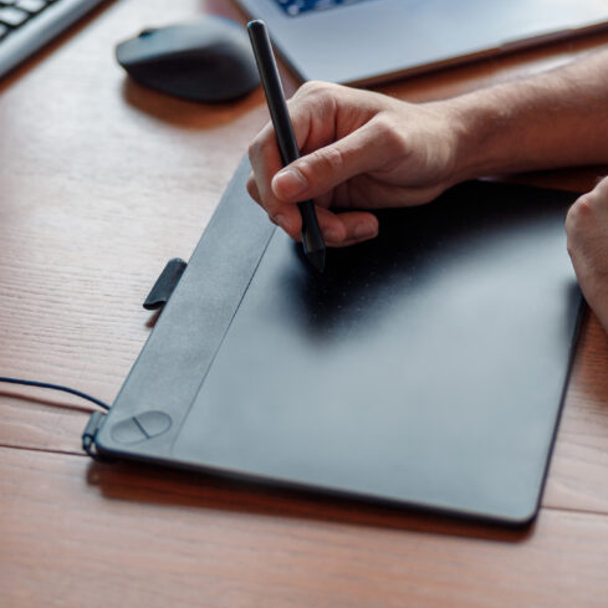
Lengthwise, the black pen comes in at around 13.8 cm.
The graphics tablet is approximately 23.5 cm in width.
The range from the camera to the computer mouse is 98.2 cm.
